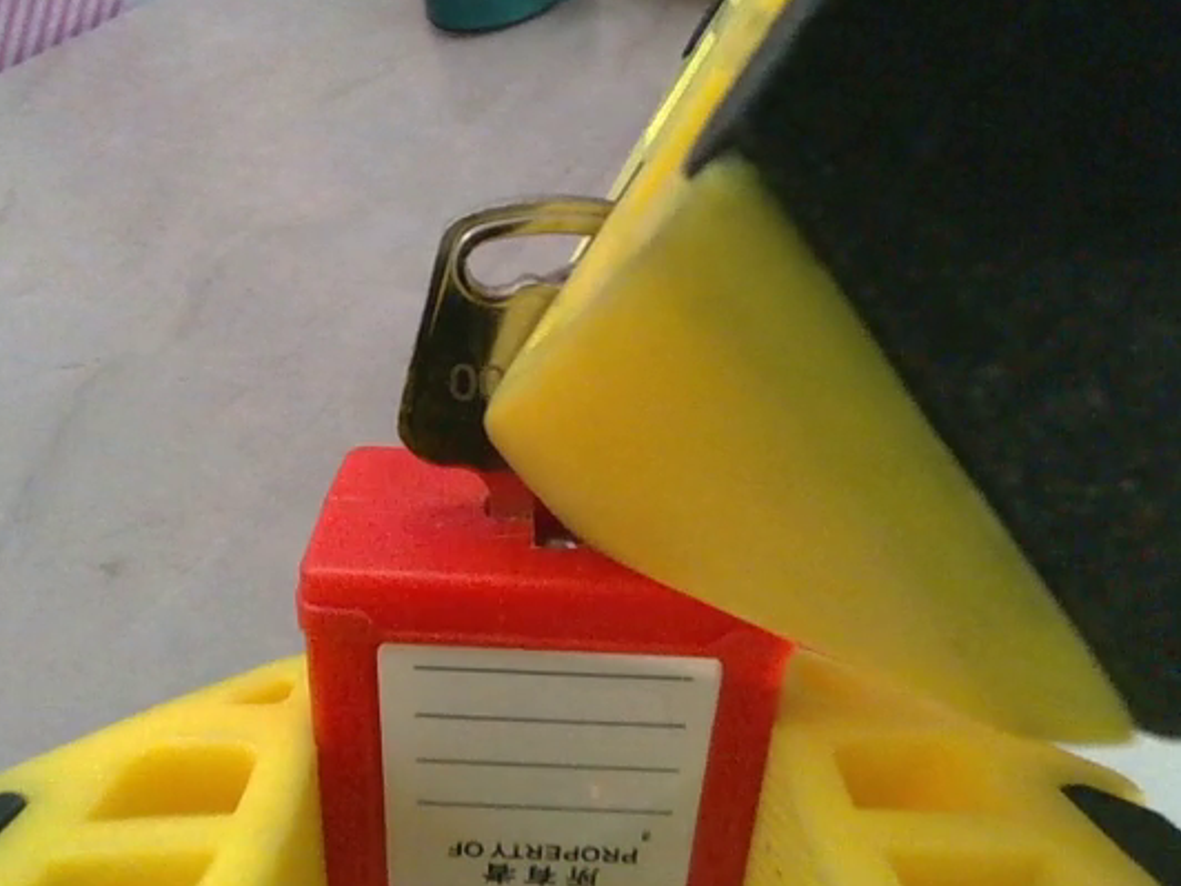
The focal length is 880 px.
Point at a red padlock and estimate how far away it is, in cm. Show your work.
Position in the image: (500, 567)
Opposite edges: (309, 673), (782, 673)
Size in pixels = 782 − 309 = 473 px
True size ≈ 3.6 cm
Distance from the camera = focal length × true size ÷ size in pixels = 880 × 3.6 ÷ 473 = 6.7 cm
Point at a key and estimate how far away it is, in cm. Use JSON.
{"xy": [453, 356], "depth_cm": 6.7}
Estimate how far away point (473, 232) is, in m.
0.07
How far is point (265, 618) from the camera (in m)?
0.26
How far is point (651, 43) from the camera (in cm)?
42.8
